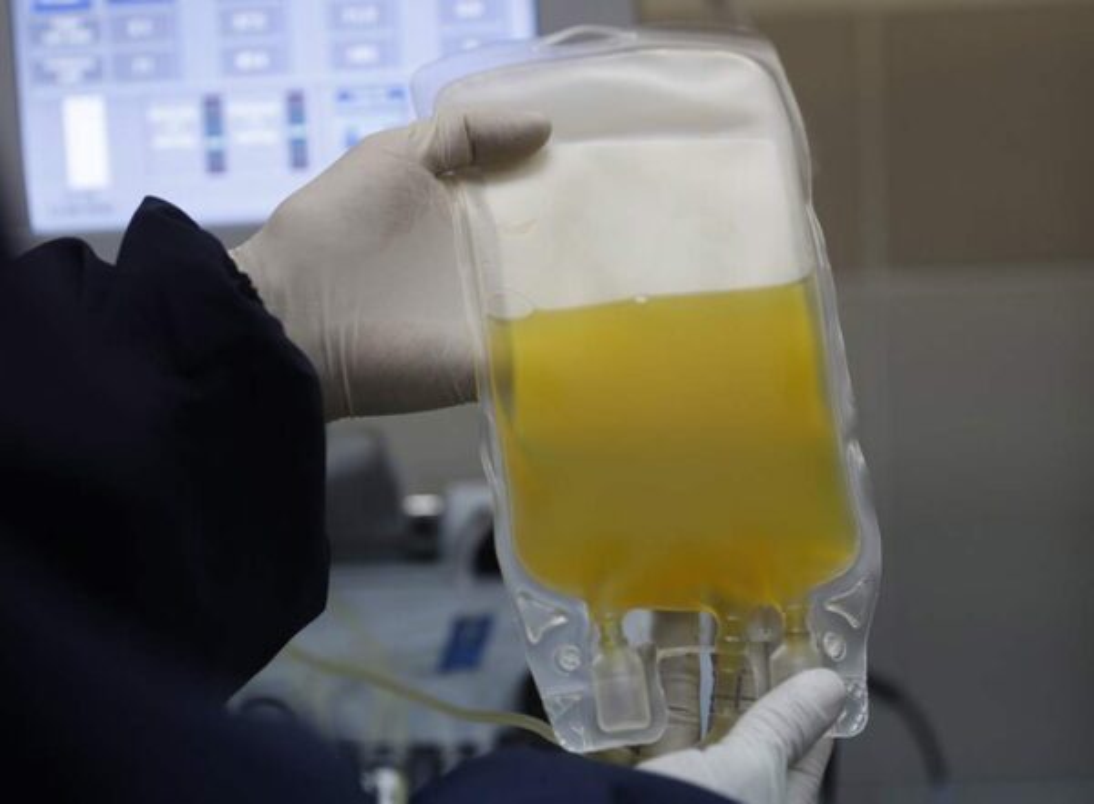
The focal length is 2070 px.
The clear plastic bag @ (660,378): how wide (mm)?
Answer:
Looks like 96 mm.
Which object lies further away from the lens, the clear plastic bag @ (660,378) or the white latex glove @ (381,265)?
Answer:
The white latex glove is further away.
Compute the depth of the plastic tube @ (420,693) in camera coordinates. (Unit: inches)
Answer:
About 28.1 in from the camera.
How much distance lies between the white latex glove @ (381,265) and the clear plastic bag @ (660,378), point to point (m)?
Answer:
I'd say 0.140 m.
